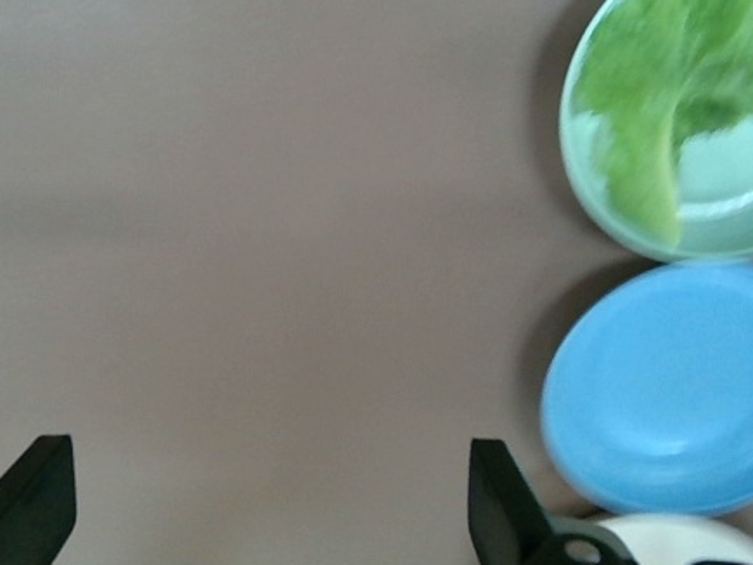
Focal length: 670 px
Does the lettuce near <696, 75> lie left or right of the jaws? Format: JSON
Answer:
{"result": "right"}
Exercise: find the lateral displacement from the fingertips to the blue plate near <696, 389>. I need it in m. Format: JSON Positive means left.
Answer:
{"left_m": -0.281}
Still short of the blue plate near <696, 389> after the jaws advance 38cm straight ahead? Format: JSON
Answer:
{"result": false}
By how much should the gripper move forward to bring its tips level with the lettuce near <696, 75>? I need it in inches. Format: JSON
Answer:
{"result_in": 9.4}
